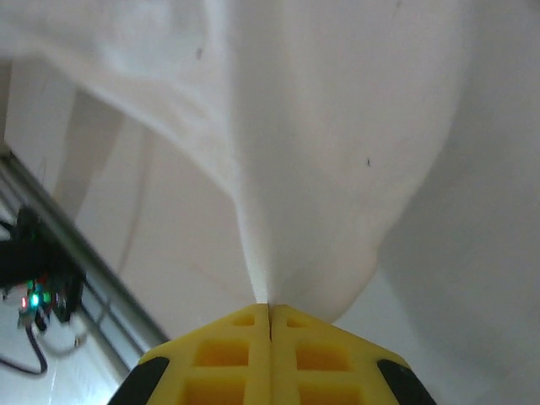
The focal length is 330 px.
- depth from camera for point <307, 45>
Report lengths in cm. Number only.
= 17.1
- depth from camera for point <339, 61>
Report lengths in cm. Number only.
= 16.1
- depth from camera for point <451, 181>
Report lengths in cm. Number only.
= 13.3
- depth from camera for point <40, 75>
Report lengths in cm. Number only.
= 42.9
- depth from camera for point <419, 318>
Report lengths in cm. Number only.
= 14.1
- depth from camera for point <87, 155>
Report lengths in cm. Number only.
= 34.2
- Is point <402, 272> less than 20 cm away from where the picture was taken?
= yes
